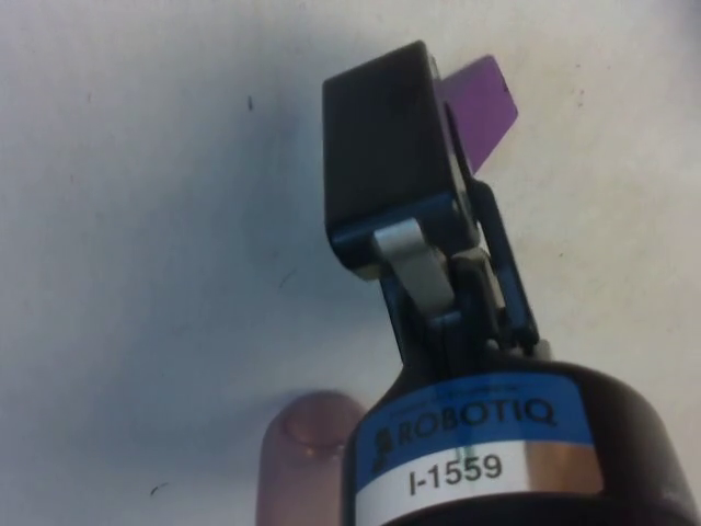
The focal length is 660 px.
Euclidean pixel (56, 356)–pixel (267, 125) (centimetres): 16.3
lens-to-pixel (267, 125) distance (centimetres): 25.9
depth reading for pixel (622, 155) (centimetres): 27.9
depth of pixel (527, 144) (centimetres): 27.3
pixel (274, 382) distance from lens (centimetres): 35.1
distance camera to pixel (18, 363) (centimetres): 32.9
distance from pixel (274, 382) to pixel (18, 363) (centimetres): 12.5
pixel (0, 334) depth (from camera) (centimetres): 31.6
